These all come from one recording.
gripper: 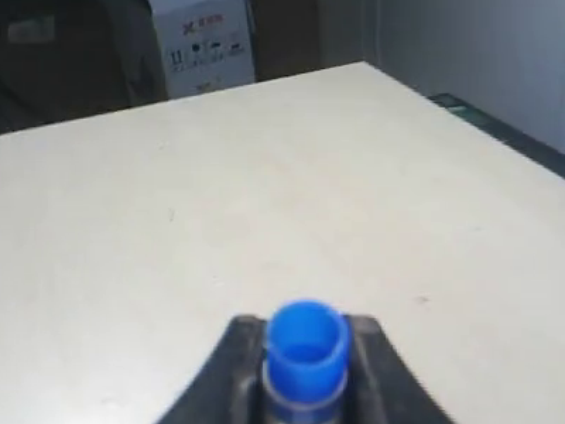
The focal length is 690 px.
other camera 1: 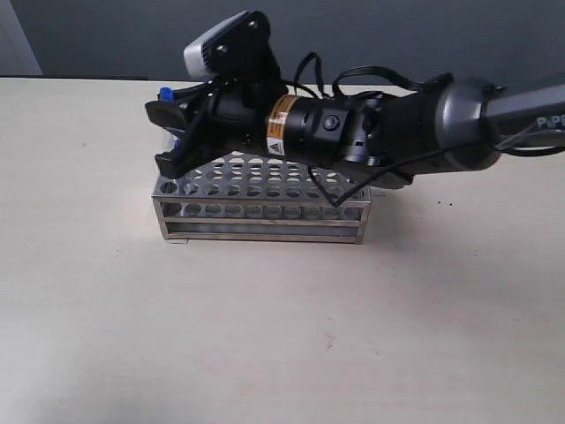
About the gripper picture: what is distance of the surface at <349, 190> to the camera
58.6 cm
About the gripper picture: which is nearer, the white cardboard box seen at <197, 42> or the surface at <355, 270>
the surface at <355, 270>
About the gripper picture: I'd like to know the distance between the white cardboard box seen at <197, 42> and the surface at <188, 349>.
117.8 cm
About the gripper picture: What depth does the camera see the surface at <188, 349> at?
43.0 cm
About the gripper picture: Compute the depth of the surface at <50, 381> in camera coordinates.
41.4 cm
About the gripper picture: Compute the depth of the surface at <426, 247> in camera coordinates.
51.1 cm
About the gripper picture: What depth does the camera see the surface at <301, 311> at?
10.9 cm
